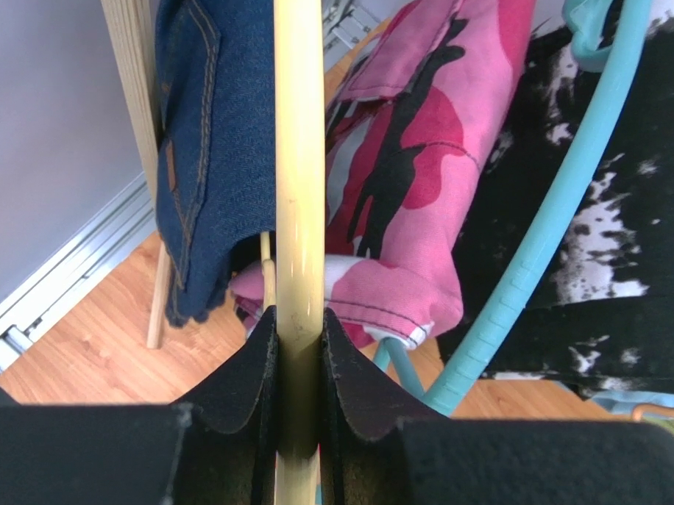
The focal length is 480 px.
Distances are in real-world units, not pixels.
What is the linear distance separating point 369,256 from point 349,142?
81 mm

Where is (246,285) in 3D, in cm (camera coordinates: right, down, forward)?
(-4.7, 1.7, 24.2)

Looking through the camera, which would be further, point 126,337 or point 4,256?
point 126,337

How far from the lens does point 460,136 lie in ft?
0.808

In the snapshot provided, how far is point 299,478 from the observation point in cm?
11.7

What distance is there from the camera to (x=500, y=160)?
1.105 feet

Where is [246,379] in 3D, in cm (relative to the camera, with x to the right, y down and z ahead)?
(-1.7, 2.3, 8.6)

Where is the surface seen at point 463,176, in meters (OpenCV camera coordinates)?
(0.061, -0.037, 0.237)

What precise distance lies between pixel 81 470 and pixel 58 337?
0.563m

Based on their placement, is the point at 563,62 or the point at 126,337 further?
the point at 126,337

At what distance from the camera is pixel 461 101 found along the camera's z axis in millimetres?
256

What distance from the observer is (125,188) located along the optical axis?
55.2 centimetres

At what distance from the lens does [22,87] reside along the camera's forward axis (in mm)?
309

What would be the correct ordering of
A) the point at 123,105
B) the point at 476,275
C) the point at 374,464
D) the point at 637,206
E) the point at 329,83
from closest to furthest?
1. the point at 374,464
2. the point at 637,206
3. the point at 476,275
4. the point at 123,105
5. the point at 329,83

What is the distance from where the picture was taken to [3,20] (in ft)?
0.861

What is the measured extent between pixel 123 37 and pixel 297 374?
0.156 m

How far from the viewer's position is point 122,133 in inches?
18.18

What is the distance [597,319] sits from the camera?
0.279m

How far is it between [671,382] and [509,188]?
144mm

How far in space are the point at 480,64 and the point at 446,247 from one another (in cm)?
11.2

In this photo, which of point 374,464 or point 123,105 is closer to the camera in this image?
point 374,464

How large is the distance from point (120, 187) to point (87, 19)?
0.840 ft

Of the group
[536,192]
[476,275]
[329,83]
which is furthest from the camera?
[329,83]
